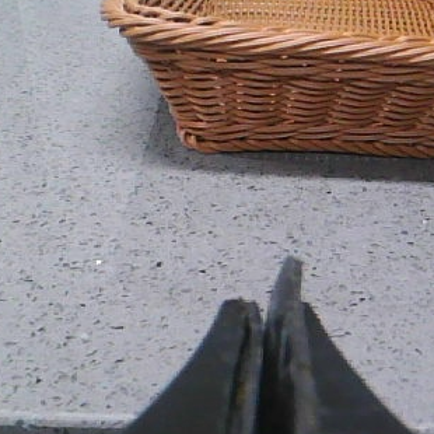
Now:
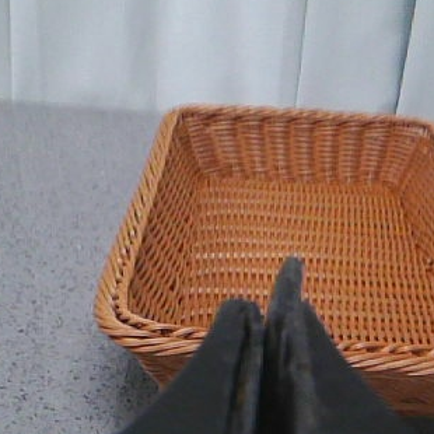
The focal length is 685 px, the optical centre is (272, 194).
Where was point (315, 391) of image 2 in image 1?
on the gripper
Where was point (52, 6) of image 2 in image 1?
out of view
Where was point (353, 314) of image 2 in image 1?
hidden
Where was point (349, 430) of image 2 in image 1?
on the gripper
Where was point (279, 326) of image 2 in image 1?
on the gripper
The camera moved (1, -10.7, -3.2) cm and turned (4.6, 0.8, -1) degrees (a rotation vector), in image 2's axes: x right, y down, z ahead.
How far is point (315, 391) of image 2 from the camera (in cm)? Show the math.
In image 1: it moves with the camera, so can't triangulate
Depth ≈ 8.4 cm
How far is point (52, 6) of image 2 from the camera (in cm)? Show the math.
In image 1: out of view, so can't triangulate
Depth ≈ 72.2 cm
